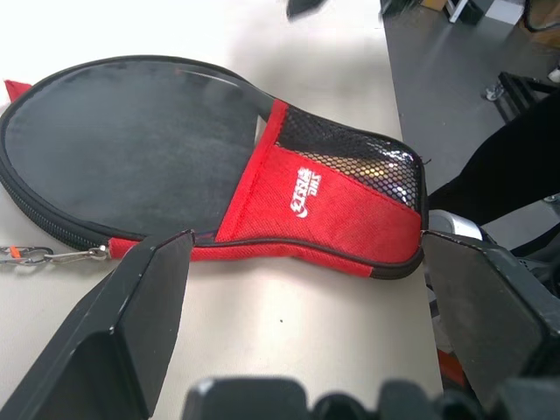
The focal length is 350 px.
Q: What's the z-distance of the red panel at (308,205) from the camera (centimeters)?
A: ~20.3 centimeters
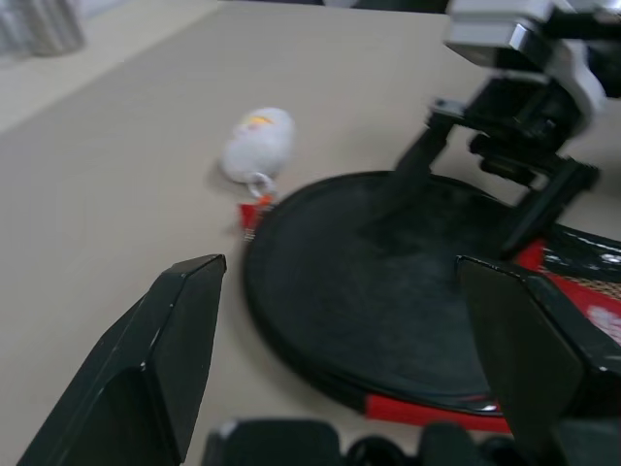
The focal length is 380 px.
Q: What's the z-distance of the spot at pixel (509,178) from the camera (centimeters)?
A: ~23.1 centimeters
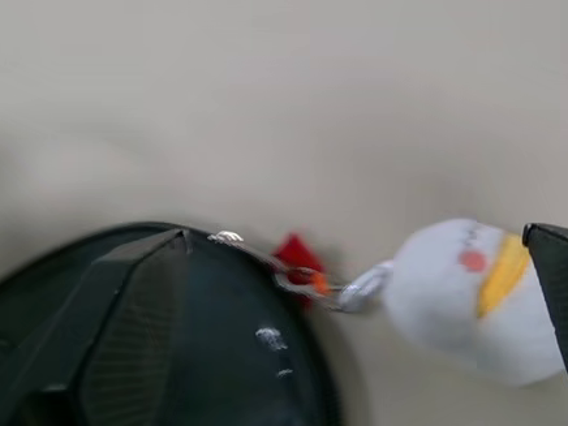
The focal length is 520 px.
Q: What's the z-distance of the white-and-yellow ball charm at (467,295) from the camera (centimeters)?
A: ~16.3 centimeters
